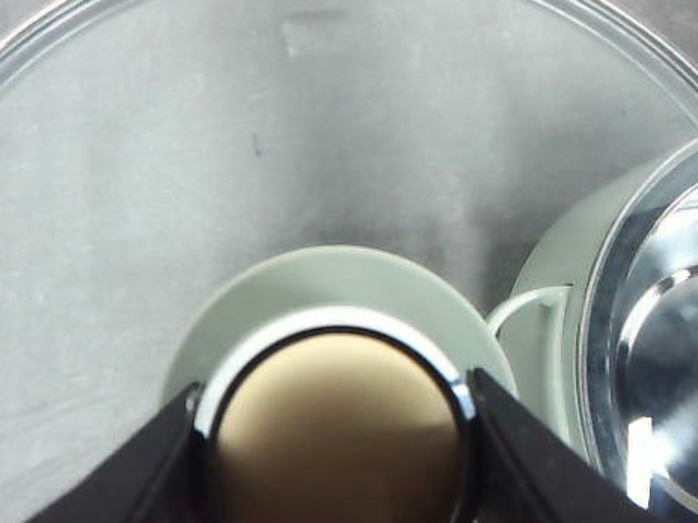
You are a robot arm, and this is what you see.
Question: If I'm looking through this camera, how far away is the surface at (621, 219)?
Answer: approximately 11.9 inches

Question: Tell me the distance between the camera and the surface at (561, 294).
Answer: approximately 11.2 inches

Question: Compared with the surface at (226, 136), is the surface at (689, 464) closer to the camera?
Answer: yes

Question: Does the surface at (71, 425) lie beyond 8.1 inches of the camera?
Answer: yes

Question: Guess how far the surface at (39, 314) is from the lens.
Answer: approximately 15.9 inches

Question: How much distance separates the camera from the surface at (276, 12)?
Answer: approximately 17.7 inches

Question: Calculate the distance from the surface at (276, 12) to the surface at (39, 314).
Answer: approximately 9.5 inches

